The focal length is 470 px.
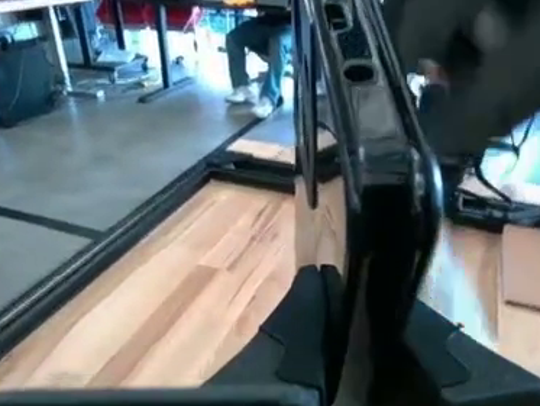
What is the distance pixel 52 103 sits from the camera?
163.49 inches

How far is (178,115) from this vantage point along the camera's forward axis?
3.940m

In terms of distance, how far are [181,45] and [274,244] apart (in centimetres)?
476.8

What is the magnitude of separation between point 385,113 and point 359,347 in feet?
0.122

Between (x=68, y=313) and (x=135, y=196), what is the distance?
2.299 metres

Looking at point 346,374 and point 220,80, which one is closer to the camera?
point 346,374

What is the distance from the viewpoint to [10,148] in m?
3.430

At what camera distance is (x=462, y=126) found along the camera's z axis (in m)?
0.154

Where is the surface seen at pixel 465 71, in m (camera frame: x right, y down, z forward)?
(0.064, -0.043, 0.150)

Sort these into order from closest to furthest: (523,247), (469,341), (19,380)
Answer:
1. (469,341)
2. (19,380)
3. (523,247)

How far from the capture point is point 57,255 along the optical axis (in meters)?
2.258

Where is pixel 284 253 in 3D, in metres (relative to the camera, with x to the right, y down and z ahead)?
(0.020, 0.065, 0.606)

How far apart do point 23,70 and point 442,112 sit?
14.059ft

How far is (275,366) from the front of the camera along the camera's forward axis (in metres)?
0.063

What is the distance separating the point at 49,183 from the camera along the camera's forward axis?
9.666 ft

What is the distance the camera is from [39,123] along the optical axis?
3.862 metres

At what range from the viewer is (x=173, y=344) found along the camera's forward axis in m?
0.479

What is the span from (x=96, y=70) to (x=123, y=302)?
4878 millimetres

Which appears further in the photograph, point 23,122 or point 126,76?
point 126,76

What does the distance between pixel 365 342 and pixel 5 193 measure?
316.3cm

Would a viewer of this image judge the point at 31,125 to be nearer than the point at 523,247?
No

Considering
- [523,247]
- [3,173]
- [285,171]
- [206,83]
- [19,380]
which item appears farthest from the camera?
[206,83]

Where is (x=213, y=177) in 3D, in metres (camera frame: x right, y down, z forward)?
(-0.093, -0.042, 0.799)
